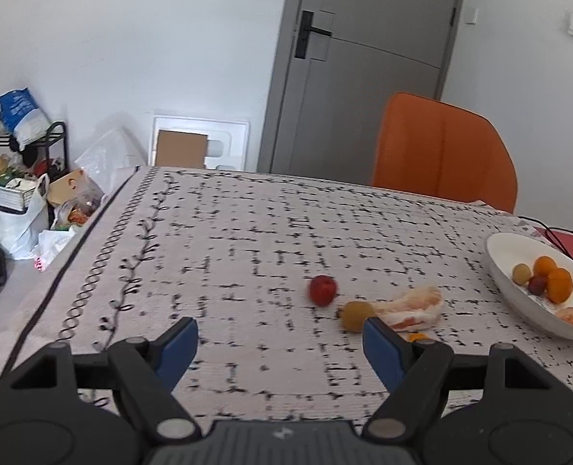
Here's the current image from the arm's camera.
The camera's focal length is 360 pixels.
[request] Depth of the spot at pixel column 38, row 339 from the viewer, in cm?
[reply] 19.7
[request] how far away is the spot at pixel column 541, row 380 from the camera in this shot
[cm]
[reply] 6.4
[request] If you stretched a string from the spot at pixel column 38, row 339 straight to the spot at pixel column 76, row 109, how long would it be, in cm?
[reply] 171.3
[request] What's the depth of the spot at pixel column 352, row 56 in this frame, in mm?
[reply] 1553
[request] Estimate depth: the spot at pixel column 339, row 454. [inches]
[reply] 2.0
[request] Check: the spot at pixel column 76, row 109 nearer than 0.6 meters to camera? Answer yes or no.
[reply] no
